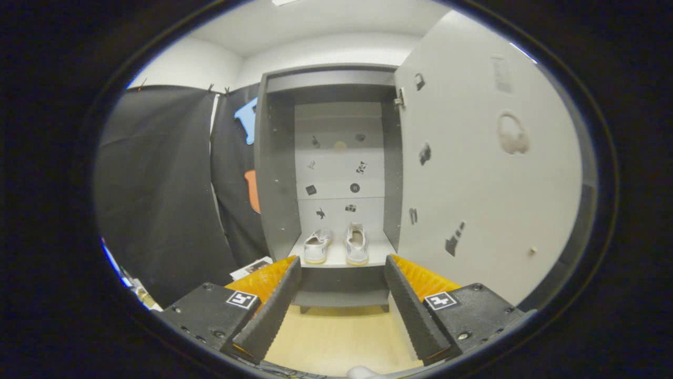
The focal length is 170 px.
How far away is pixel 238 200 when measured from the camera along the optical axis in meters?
0.857

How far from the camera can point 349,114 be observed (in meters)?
0.620

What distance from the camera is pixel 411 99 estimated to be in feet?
1.015

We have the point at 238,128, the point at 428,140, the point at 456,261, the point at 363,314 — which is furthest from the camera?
the point at 238,128

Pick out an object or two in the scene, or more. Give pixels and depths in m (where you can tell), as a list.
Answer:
- bottom shelf (381, 253)
- door (472, 174)
- open cabinet (328, 158): 0.642 m
- wooden floor (336, 336)
- hinge (400, 98): 0.366 m

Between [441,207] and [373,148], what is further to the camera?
[373,148]

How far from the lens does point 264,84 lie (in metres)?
0.359

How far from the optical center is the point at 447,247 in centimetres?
22.8

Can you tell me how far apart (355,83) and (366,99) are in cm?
20.1

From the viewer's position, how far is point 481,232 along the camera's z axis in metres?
0.153

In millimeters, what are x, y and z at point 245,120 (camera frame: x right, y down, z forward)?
(-600, -511, 847)

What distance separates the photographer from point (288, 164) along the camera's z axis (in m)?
0.581

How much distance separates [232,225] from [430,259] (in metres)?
1.032

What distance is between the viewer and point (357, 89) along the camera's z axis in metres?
0.434

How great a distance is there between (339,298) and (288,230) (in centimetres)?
34.7

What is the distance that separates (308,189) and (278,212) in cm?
18.8

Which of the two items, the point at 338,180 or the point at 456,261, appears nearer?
the point at 456,261

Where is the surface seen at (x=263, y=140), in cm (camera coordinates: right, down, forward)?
(-21.3, -16.0, 41.1)
